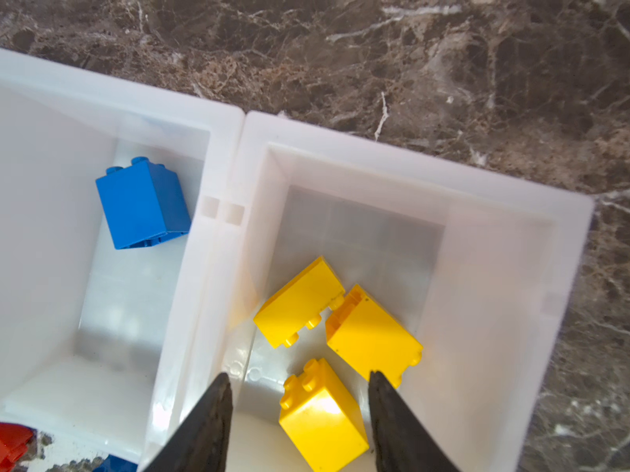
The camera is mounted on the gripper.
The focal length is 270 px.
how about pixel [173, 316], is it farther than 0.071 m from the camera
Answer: Yes.
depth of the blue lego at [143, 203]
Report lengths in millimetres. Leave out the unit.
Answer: 138
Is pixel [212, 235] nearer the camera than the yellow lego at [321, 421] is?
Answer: Yes.
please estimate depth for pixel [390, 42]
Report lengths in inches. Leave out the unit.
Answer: 6.7
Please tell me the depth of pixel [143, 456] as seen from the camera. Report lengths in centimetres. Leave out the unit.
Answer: 9.6
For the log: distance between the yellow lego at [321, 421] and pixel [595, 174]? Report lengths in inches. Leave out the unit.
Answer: 8.2
